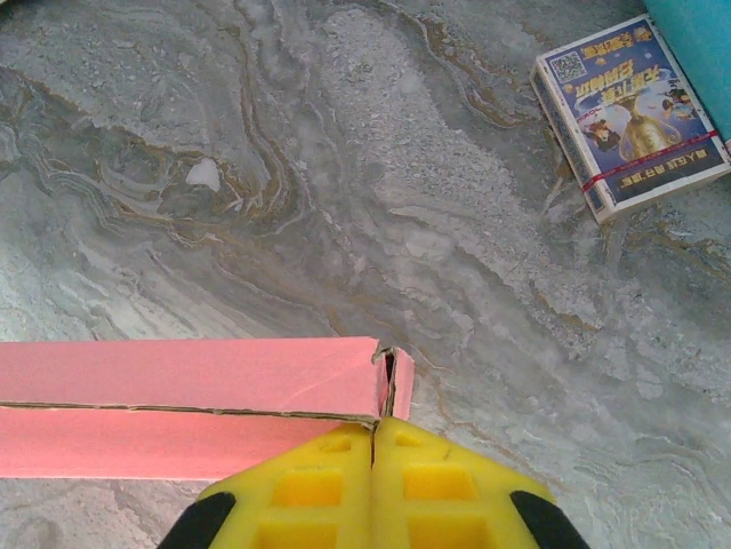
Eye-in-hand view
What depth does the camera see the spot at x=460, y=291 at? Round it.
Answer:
23 cm
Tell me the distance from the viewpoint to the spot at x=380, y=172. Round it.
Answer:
24 cm
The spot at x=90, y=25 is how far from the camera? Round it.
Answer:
28 cm
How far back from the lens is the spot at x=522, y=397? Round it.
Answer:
22 cm
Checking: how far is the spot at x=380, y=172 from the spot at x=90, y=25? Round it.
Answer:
21 cm
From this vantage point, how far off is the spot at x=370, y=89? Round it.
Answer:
25 cm
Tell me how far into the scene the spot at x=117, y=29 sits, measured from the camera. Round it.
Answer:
28 cm
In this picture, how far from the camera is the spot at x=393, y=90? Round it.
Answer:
25 cm
